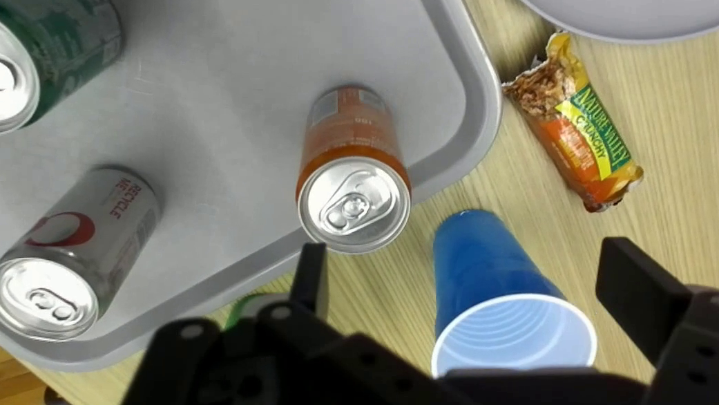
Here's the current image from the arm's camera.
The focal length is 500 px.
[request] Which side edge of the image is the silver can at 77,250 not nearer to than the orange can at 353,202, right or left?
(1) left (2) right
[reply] 2
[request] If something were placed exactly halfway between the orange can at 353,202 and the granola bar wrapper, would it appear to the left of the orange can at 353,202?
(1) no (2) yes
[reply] 1
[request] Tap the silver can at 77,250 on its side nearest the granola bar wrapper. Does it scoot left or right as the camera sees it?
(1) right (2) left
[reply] 2
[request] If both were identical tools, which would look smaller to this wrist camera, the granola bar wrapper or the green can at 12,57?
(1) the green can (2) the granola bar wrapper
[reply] 2
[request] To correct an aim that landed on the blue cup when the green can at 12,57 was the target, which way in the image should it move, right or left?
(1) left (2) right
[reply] 1
